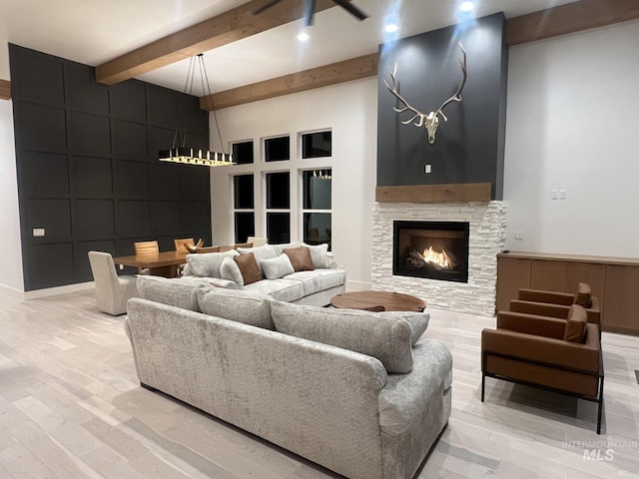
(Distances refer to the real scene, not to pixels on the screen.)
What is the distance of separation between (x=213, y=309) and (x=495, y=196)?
4024 mm

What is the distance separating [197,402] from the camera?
8.62 feet

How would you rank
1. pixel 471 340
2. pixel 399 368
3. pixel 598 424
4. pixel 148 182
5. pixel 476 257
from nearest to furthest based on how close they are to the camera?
pixel 399 368, pixel 598 424, pixel 471 340, pixel 476 257, pixel 148 182

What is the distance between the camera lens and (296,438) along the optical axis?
211cm

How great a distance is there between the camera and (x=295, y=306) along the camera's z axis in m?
2.25

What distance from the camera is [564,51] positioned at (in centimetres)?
482

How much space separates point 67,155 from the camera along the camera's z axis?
20.4 feet

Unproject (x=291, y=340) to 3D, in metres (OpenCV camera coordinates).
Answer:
(-0.16, 0.56, 2.05)

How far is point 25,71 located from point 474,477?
7516 millimetres

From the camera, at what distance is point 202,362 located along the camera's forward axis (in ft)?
8.22

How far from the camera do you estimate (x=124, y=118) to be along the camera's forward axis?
6961 mm

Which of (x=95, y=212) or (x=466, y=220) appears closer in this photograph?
(x=466, y=220)

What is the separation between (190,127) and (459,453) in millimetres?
7863

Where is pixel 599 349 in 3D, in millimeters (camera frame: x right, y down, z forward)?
(1841, 725, 2451)

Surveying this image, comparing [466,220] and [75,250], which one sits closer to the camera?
[466,220]

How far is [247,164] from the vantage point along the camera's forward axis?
8203 mm

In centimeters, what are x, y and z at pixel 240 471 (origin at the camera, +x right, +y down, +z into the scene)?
(-45, 130, 209)

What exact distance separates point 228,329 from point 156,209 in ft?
19.8

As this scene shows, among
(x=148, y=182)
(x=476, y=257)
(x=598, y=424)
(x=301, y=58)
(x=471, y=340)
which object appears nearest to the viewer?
(x=598, y=424)

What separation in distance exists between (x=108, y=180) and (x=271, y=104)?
134 inches

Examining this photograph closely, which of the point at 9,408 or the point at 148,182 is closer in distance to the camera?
the point at 9,408

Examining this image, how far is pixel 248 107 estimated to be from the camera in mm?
7961

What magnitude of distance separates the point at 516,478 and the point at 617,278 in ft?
10.9
